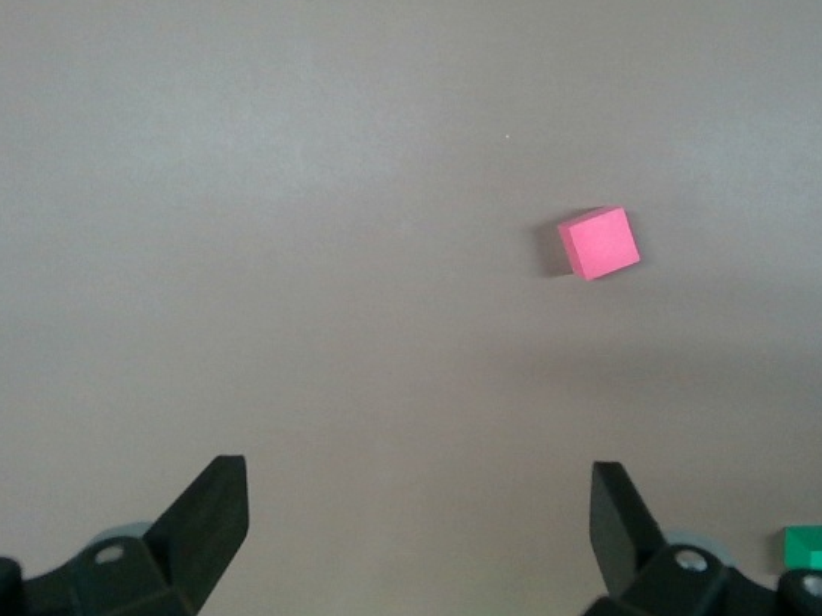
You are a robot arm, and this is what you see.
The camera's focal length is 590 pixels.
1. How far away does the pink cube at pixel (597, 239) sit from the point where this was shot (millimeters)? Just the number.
597
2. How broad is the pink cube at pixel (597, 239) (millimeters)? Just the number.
67
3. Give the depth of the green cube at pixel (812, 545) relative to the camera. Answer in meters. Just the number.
0.664
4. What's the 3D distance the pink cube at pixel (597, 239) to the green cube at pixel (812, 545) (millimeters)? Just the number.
441
